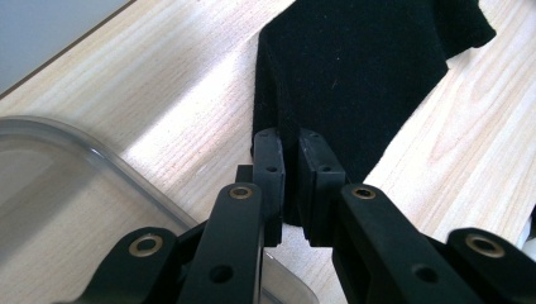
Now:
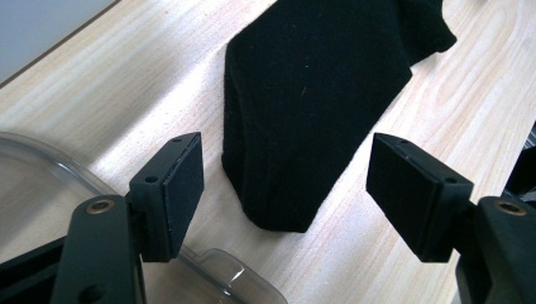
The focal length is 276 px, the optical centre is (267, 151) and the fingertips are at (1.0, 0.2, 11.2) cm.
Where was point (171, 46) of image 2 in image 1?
[202, 34]
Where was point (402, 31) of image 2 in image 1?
[437, 23]
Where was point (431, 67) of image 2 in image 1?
[466, 62]
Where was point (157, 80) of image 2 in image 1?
[188, 68]
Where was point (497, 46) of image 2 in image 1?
[535, 41]
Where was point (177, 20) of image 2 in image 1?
[209, 9]
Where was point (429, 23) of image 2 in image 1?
[466, 15]
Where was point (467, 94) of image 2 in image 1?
[504, 90]
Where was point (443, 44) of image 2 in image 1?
[480, 39]
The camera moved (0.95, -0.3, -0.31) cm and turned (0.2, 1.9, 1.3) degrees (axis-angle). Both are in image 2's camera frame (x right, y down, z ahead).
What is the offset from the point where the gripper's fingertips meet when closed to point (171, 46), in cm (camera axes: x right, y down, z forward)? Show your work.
Same point in image 1: (202, 34)
Lens distortion: small
Without the rotation = (202, 34) rotated by (-0.2, -1.9, -1.3) degrees = (190, 36)
Shift in x = 190 - 171 = 19 px
Pixels from centre = 190 - 267 = -77 px
Depth = (focal length * move right - pixels from centre * move ahead) / shift = (276 * 0.95 - (-77) * (-0.31)) / 19 = (262.2 - 23.87) / 19 = 238.33 / 19 = 12.5 cm
Right of the camera = (x - centre x) * depth / focal length = (171 - 267) * 12.5 / 276 = -4.3 cm
Down from the camera = (y - centre y) * depth / focal length = (46 - 151) * 12.5 / 276 = -4.8 cm
Offset = (right, down, depth) - fingertips = (-4.3, -4.8, 12.5) - (1.0, 0.2, 11.2) = (-5.3, -5.0, 1.3) cm
Between the fingers? no
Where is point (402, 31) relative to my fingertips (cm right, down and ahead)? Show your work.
Same point in image 1: (437, 23)
Lens distortion: small
Without the rotation = (437, 23) rotated by (-0.2, -1.9, -1.3) degrees = (422, 23)
Shift in x = 422 - 402 = 20 px
Pixels from centre = 422 - 267 = 155 px
Depth = (focal length * move right - pixels from centre * move ahead) / shift = (276 * 0.95 - 155 * (-0.31)) / 20 = (262.2 - (-48.05)) / 20 = 310.25 / 20 = 15.5 cm
Right of the camera: about 7.7 cm
Down from the camera: about -6.9 cm
Offset = (right, down, depth) - fingertips = (7.7, -6.9, 15.5) - (1.0, 0.2, 11.2) = (6.7, -7.1, 4.3) cm
Between the fingers? no
